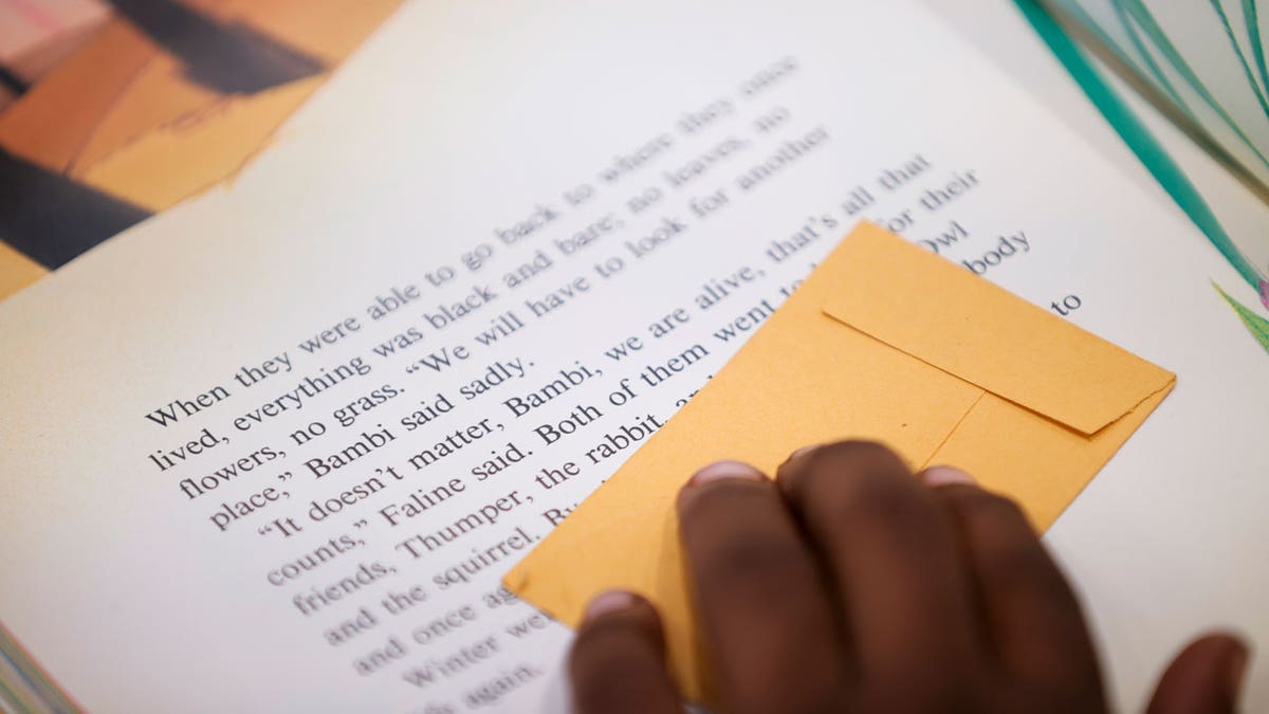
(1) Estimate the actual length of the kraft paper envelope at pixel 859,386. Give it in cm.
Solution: 9.2 cm
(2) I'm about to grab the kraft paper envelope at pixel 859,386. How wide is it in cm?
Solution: 4.9 cm
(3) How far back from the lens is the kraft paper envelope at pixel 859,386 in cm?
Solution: 17.0 cm
